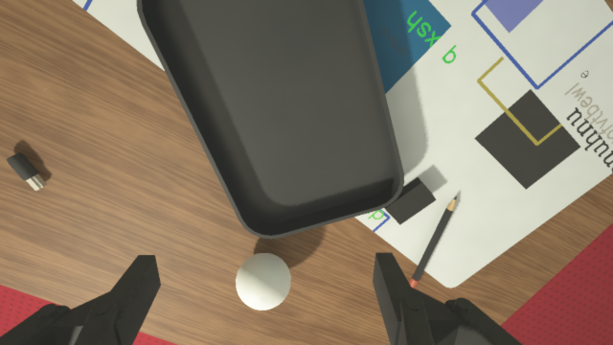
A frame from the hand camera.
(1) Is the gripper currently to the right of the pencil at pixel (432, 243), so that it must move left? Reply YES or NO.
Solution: NO
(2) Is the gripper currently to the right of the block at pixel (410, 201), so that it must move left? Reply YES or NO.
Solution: NO
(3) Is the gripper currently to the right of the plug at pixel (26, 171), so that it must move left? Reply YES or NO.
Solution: YES
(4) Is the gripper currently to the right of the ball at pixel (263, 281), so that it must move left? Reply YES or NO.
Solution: YES
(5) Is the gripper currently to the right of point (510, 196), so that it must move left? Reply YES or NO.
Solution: NO
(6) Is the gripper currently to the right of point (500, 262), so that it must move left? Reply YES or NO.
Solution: NO
